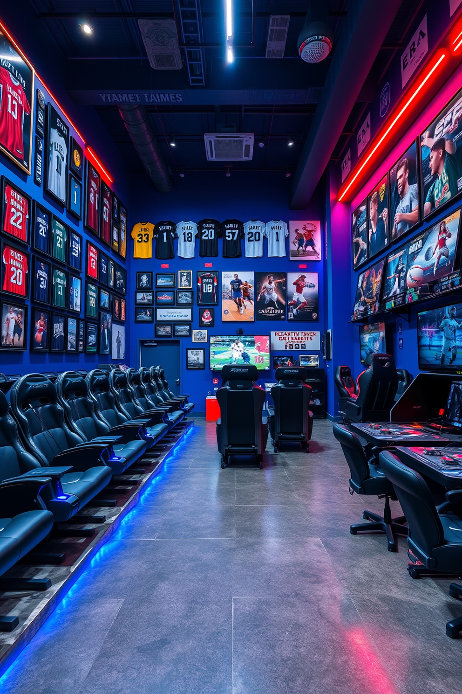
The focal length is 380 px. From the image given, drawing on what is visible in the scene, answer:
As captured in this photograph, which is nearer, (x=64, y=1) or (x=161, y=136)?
(x=64, y=1)

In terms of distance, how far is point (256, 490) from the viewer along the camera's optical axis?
13.4ft

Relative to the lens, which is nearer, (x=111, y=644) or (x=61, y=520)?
(x=111, y=644)

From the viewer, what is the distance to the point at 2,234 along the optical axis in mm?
4410

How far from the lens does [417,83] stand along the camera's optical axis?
5.09 m

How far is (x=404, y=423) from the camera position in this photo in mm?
3500

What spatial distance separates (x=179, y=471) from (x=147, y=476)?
0.58 metres

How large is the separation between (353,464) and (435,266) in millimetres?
3064

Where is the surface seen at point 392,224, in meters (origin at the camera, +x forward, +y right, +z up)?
(6.26, 2.63, 1.99)

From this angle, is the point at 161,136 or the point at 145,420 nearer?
the point at 145,420

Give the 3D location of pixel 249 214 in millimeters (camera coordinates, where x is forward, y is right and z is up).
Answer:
(10352, 495, 3564)

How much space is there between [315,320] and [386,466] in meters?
8.21

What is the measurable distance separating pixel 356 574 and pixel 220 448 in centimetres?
281

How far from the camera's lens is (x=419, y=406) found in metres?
3.62

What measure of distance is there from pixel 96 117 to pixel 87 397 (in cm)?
644

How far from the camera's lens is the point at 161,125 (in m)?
8.34

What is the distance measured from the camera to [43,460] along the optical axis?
2777mm

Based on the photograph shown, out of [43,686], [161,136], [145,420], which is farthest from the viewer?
[161,136]

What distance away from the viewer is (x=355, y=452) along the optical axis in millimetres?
2863

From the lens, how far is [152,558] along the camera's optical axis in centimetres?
258

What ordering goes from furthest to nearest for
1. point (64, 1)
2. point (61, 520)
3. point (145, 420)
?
point (64, 1) → point (145, 420) → point (61, 520)

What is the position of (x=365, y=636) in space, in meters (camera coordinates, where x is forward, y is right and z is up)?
(1.82, 0.64, -1.36)

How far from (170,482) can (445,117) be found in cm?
537
